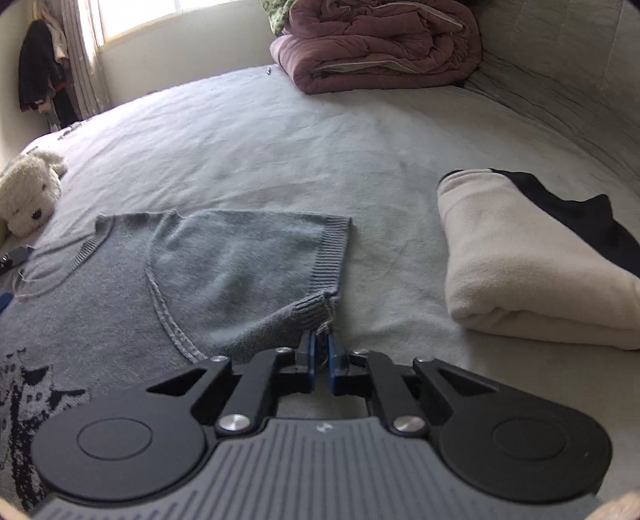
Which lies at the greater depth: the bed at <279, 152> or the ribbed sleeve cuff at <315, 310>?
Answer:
bed
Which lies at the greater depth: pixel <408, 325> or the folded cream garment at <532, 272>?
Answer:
pixel <408, 325>
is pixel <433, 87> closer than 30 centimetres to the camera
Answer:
No
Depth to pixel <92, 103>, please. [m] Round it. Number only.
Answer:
1.50
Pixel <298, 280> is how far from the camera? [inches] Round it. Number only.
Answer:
8
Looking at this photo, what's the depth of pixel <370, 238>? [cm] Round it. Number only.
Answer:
23
